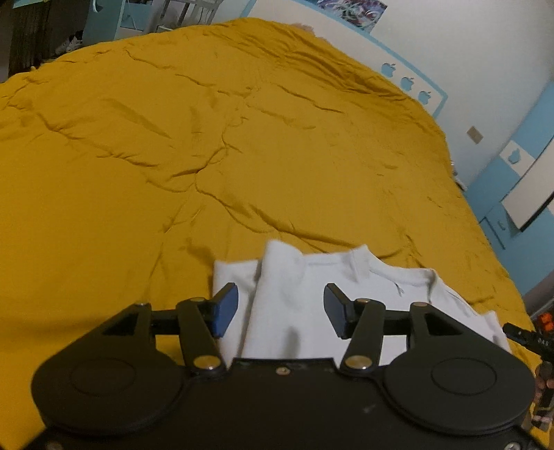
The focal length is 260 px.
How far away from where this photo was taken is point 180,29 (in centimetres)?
69.0

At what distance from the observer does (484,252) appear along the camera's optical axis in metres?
0.639

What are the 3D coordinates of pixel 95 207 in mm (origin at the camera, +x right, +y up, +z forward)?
(-156, 15, 172)

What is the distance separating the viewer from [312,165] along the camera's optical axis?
425mm

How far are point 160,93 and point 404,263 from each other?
47.6 centimetres

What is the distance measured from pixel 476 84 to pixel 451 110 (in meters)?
0.347

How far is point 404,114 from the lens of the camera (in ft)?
4.254

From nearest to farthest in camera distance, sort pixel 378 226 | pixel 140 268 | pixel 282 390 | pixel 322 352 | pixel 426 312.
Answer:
1. pixel 282 390
2. pixel 426 312
3. pixel 140 268
4. pixel 322 352
5. pixel 378 226

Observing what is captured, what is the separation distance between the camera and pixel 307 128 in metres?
0.548

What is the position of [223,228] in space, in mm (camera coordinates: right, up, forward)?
(-57, -2, 240)

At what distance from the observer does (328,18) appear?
4.083ft

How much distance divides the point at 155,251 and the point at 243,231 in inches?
3.63

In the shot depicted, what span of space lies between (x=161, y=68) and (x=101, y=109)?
0.801ft

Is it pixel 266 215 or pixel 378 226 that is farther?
pixel 378 226

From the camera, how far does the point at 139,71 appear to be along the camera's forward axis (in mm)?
364

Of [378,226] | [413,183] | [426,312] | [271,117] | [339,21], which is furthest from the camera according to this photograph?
[339,21]

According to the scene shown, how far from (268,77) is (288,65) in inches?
15.61

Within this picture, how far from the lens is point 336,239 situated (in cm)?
31.8

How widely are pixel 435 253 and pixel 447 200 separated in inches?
17.88

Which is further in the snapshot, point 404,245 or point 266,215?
point 404,245

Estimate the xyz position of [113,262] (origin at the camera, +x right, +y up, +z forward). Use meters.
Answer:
(-0.121, -0.025, 0.152)

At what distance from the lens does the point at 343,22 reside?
1261 millimetres

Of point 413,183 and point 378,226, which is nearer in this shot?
point 378,226
